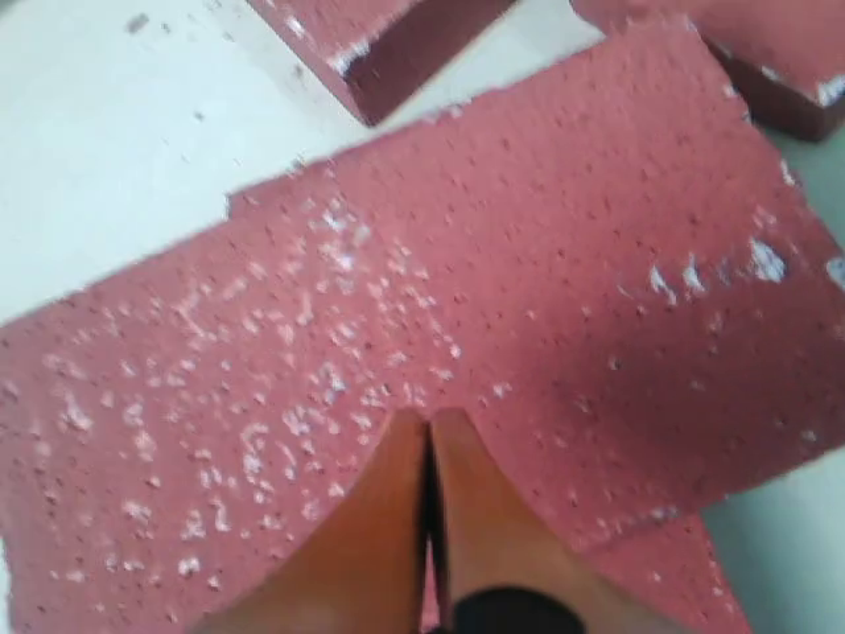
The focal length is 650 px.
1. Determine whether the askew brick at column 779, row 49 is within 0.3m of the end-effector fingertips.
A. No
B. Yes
B.
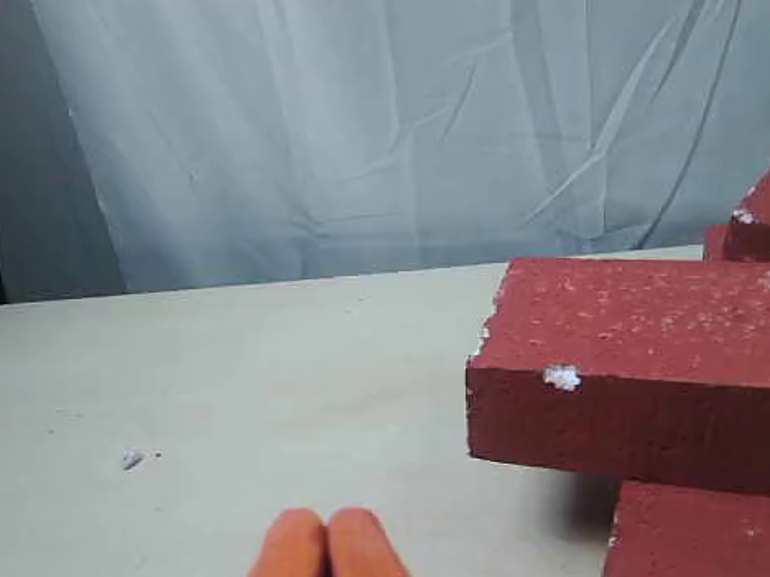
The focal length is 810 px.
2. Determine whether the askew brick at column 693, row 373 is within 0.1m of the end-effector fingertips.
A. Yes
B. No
B.
